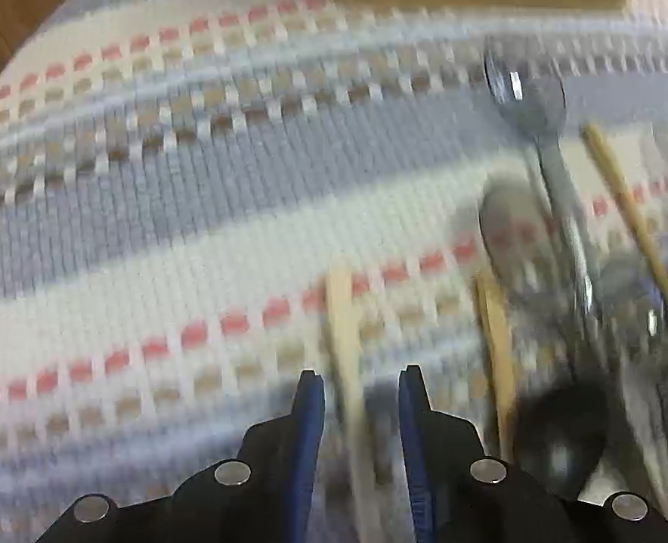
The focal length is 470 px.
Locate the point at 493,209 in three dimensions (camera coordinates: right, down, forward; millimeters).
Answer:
(54, -21, 150)

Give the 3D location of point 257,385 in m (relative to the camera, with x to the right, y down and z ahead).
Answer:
(-0.023, 0.033, 0.132)

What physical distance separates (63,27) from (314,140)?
0.14 metres

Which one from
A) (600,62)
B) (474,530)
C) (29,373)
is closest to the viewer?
(474,530)

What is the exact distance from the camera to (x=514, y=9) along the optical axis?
0.632 feet

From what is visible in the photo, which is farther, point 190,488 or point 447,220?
point 447,220

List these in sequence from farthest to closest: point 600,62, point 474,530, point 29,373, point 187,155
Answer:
1. point 600,62
2. point 187,155
3. point 29,373
4. point 474,530

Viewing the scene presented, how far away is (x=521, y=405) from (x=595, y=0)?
0.720 ft

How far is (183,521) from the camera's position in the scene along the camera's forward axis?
0.214ft

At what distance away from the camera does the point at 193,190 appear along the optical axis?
148 millimetres

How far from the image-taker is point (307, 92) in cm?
16.3

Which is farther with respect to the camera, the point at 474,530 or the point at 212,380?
the point at 212,380

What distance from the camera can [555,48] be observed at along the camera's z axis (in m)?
0.19

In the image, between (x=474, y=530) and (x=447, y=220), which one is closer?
(x=474, y=530)

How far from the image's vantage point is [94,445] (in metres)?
0.12

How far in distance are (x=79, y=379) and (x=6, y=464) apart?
0.140 feet

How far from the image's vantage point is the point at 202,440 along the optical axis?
0.12 metres

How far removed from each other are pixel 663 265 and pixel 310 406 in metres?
0.15

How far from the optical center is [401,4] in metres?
0.18

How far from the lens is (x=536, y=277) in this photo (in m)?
0.15

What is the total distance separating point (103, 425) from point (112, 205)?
0.234 feet

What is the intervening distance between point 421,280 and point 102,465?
0.12 meters

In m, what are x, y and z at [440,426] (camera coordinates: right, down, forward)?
(0.023, 0.034, 0.095)
